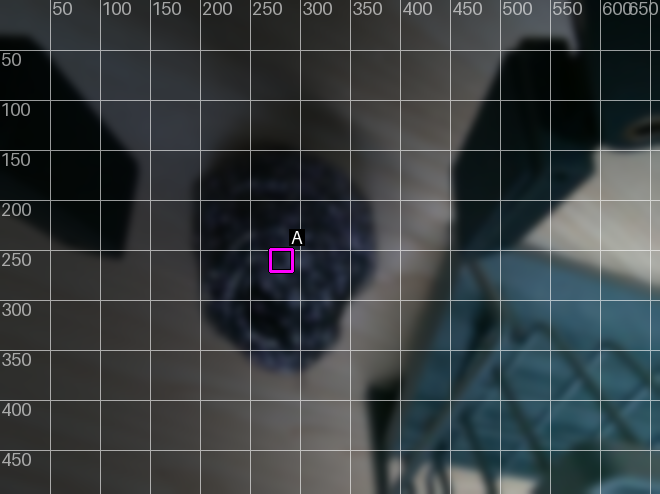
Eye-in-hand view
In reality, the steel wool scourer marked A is 0.055 m wide.
